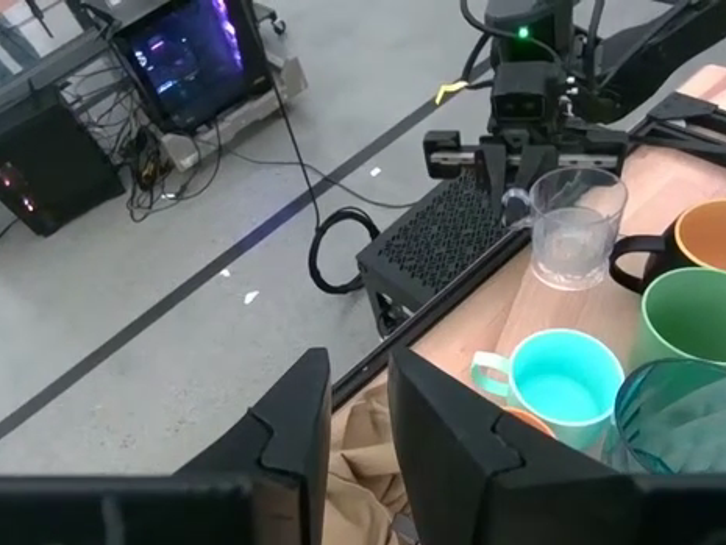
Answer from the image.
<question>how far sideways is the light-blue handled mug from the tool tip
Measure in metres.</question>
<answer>Right by 0.215m</answer>
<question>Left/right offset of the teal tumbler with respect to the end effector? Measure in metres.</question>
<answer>Right by 0.264m</answer>
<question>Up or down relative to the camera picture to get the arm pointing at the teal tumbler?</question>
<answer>Down</answer>
